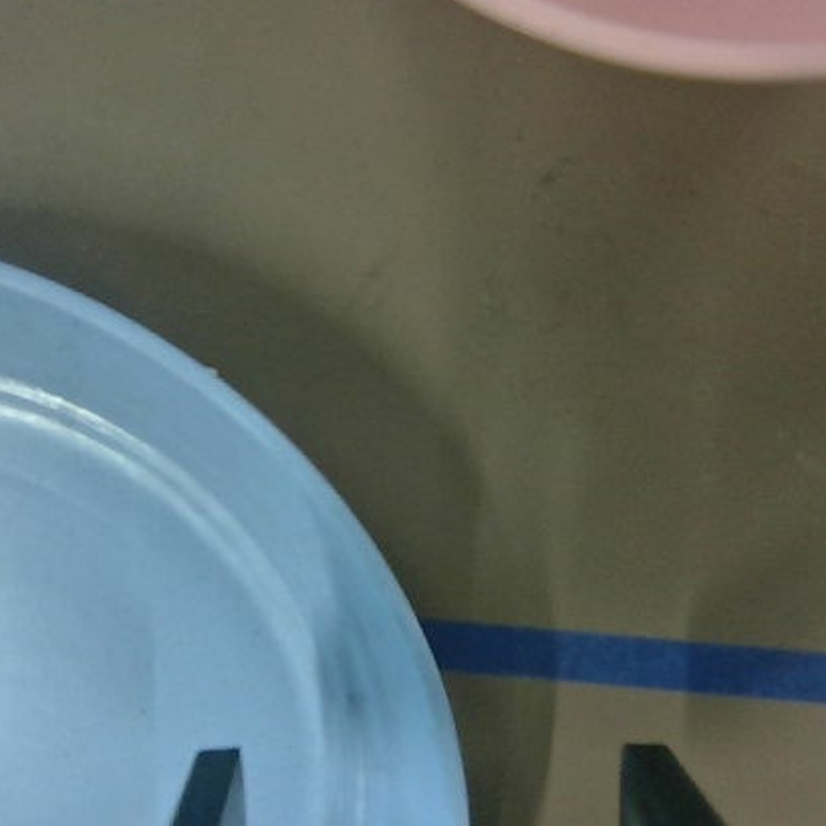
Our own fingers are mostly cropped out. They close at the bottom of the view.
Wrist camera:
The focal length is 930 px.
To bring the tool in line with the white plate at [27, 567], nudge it left.
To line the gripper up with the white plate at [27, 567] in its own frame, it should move 7.0 cm left and 3.9 cm up.
